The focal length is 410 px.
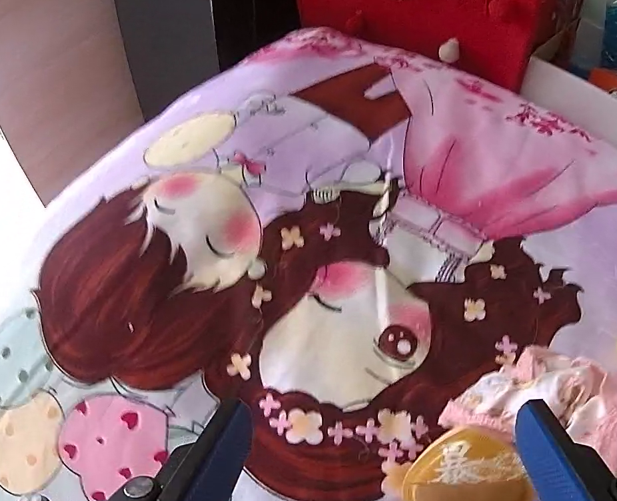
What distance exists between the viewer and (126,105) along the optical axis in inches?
28.84

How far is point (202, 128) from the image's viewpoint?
10.86 inches

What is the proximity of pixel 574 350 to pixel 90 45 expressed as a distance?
2.666 feet

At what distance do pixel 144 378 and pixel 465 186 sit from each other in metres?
0.223

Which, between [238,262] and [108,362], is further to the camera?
[238,262]

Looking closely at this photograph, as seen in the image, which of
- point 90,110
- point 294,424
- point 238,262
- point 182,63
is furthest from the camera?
point 90,110

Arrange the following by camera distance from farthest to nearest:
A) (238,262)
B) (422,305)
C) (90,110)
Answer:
(90,110) > (238,262) > (422,305)

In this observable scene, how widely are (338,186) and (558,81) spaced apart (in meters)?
0.268

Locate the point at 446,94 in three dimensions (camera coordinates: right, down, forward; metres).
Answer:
(0.116, -0.141, 0.329)

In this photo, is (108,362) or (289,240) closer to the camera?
(108,362)

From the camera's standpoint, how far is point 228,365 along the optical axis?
188 millimetres

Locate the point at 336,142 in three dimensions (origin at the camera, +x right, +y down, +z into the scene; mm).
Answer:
(18, -74, 273)

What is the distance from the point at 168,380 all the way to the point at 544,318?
196mm

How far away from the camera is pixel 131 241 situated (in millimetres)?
224

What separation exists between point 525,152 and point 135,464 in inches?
12.92

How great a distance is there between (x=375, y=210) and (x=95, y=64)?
0.676 metres

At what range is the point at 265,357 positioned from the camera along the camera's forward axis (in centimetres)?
18.9

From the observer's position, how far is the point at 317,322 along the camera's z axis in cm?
19.8

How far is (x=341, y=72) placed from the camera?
335 millimetres

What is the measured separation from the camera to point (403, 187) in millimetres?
253

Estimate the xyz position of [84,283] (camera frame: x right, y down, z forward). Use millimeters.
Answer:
(-130, 15, 211)

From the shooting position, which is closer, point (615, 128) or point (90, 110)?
point (615, 128)

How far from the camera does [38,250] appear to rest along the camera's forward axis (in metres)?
0.231
